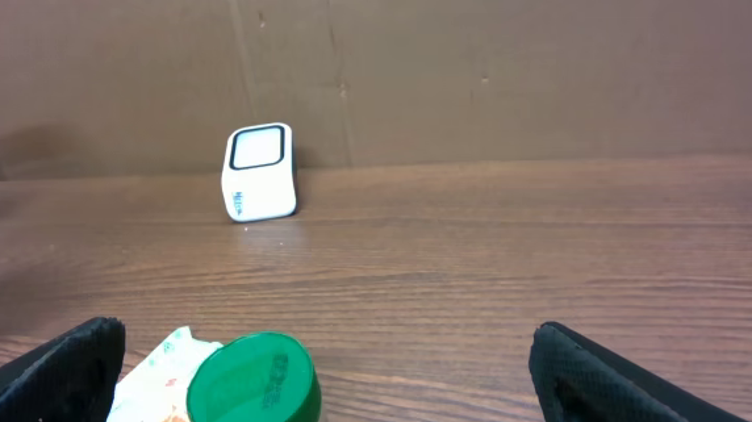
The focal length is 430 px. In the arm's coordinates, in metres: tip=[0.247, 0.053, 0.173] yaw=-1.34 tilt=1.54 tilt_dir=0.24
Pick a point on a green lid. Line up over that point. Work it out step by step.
Green lid: at (255, 381)
Where the gripper would land: below the picture
Offset right in the picture ≈ -0.054 m
Offset up in the picture ≈ 0.078 m
Picture right, in the arm's axes = (cos(yaw), sin(yaw)) = (cos(-1.34), sin(-1.34)) = (0.229, -0.973)
Picture up, in the arm's axes = (-sin(yaw), cos(yaw)) = (0.973, 0.229)
Move = offset right × picture right + offset up × picture up = -0.054 × (0.229, -0.973) + 0.078 × (0.973, 0.229) = (0.064, 0.070) m
Goal = tip + move = (0.247, 0.053) + (0.064, 0.070) = (0.311, 0.123) m
Distance to move = √(0.064² + 0.070²) = 0.095 m
Lined up already (within 0.02 m)? 0.095 ≥ 0.02, so no
